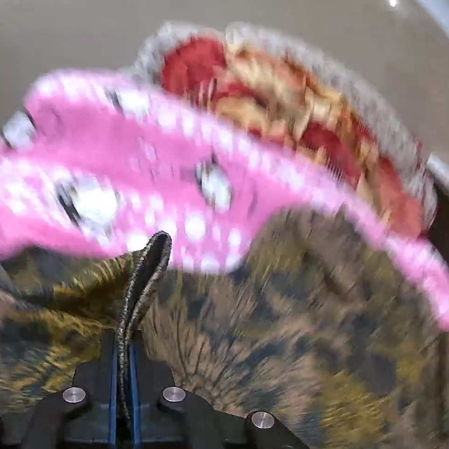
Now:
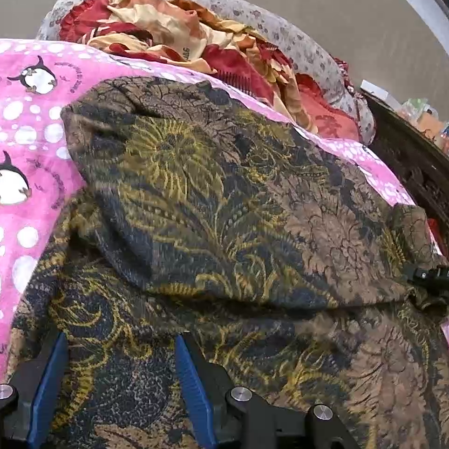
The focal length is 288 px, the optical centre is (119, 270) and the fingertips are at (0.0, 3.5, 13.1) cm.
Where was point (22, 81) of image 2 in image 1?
[199, 183]
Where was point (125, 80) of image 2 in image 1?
[295, 215]
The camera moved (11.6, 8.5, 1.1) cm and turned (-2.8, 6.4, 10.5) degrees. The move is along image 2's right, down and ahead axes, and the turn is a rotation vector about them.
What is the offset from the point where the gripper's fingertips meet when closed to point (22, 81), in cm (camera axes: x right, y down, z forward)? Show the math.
Same point in image 1: (199, 183)
Lens distortion: too large to triangulate
Depth ~ 21.5 cm
Right of the camera ~ -9.1 cm
Down from the camera ~ -17.6 cm
Offset = (right, down, depth) - fingertips = (-9.1, -17.6, 21.5) - (0.0, 3.5, 13.1) = (-9.1, -21.1, 8.4) cm
Between the fingers? no
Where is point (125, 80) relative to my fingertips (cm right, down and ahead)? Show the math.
Same point in image 1: (295, 215)
Lens distortion: too large to triangulate
Depth ~ 22.1 cm
Right of the camera ~ 0.5 cm
Down from the camera ~ -17.4 cm
Offset = (right, down, depth) - fingertips = (0.5, -17.4, 22.1) - (0.0, 3.5, 13.1) = (0.5, -20.9, 9.0) cm
Between the fingers? no
